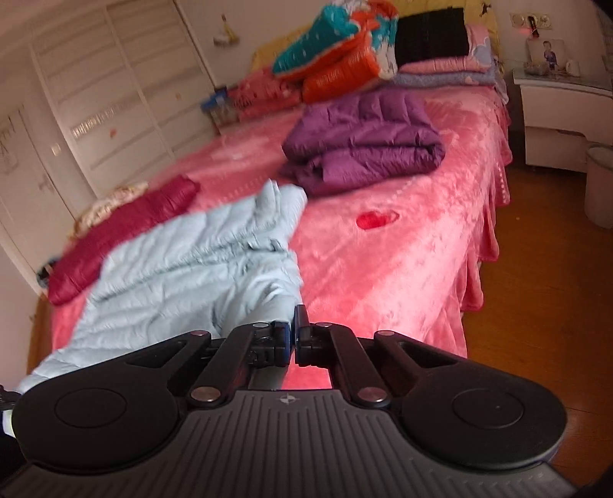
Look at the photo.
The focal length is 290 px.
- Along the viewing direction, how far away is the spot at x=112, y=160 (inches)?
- 79.1 inches
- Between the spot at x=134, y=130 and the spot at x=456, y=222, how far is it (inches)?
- 103.3 inches
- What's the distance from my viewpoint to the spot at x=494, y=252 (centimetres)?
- 55.7 centimetres
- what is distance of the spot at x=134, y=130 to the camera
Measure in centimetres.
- 208.3 centimetres
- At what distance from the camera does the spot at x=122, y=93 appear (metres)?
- 1.911 metres
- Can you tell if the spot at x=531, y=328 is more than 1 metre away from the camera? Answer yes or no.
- no
